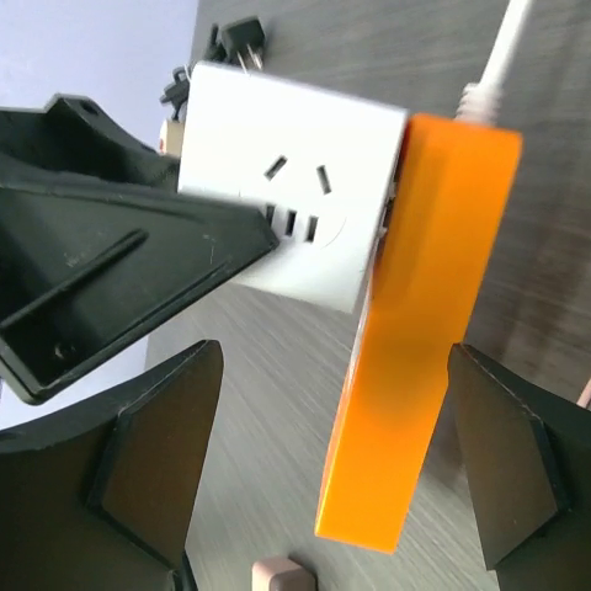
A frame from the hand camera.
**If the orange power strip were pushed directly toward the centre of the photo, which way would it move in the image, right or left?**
left

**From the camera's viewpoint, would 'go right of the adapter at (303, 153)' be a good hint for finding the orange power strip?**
yes

